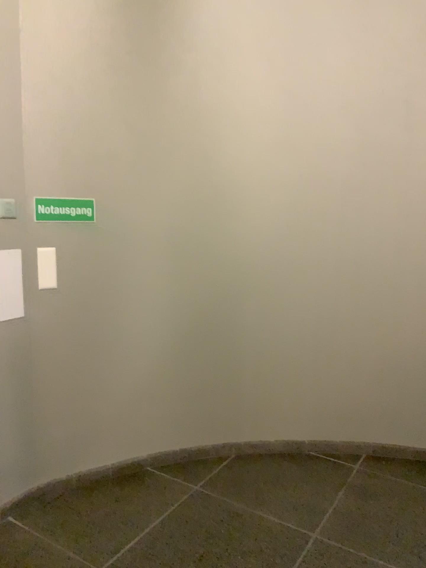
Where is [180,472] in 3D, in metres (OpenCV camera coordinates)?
(-0.19, 1.12, 2.70)

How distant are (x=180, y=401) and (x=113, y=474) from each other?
542 millimetres

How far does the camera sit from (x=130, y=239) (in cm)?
256

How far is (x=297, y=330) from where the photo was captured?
291cm

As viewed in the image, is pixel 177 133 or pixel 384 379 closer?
pixel 177 133

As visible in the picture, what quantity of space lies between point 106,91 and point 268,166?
98 centimetres

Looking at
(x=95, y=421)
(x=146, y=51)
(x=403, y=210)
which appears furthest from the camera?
(x=403, y=210)

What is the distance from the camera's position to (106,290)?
254 centimetres

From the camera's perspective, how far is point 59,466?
2.53 metres

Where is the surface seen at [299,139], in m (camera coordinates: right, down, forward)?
(0.51, -0.80, 2.73)

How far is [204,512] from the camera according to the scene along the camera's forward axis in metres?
2.35

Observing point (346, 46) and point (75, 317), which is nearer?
point (75, 317)

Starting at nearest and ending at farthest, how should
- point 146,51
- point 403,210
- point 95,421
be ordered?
point 146,51 < point 95,421 < point 403,210

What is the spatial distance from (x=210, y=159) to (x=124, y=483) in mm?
1851

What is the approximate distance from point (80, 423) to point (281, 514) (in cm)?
115

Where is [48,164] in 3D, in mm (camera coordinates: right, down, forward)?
(-790, -549, 2285)

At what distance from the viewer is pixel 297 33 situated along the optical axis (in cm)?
264

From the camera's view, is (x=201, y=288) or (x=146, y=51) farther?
(x=201, y=288)

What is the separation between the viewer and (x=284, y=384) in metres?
2.95

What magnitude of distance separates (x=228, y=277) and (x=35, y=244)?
109cm

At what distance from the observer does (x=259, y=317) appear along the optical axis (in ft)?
9.41

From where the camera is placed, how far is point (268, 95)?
2.67 meters

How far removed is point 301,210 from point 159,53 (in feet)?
3.83
